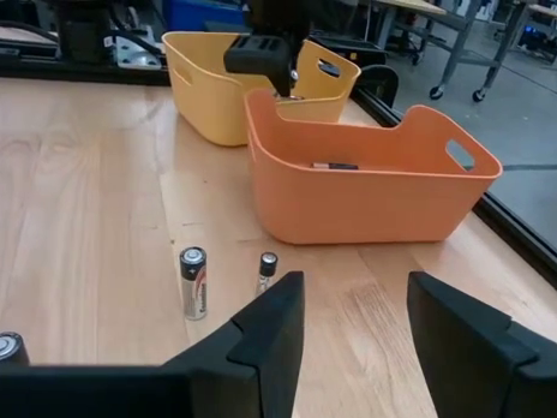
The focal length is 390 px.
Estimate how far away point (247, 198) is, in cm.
34.7
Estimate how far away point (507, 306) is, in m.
0.306
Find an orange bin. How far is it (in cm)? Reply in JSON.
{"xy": [367, 174], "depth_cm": 26.3}
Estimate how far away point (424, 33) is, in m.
3.509
